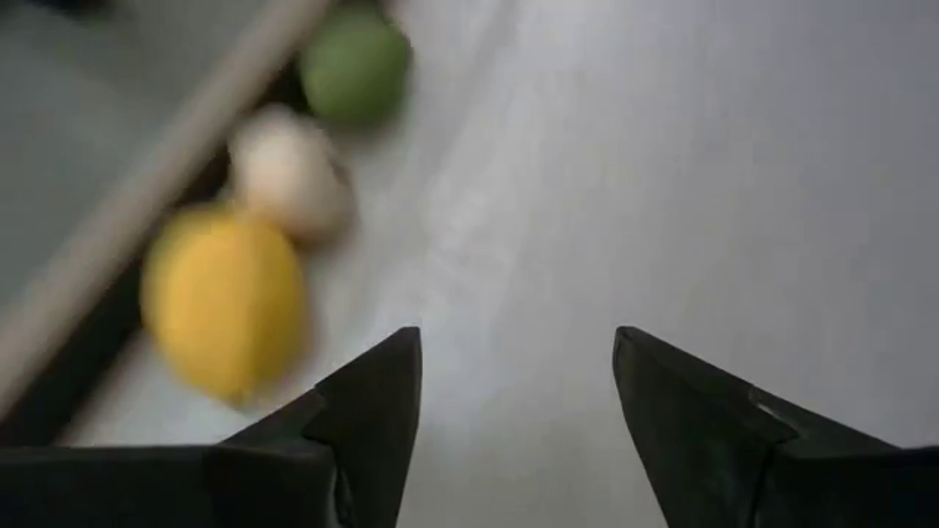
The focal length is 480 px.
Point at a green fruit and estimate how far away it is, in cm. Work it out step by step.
Location: (355, 66)
Edges: (314, 36), (401, 100)
Apparent size = sqrt((401 - 314)**2 + (100 - 36)**2) = 108 px
True size ~ 4.5 cm
Depth = focal length * true size / apparent size = 480 * 4.5 / 108 = 20.0 cm
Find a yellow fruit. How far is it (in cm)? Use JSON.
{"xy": [228, 299], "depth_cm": 14.7}
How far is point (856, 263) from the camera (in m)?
0.243
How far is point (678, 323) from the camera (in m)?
0.218
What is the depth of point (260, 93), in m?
0.213
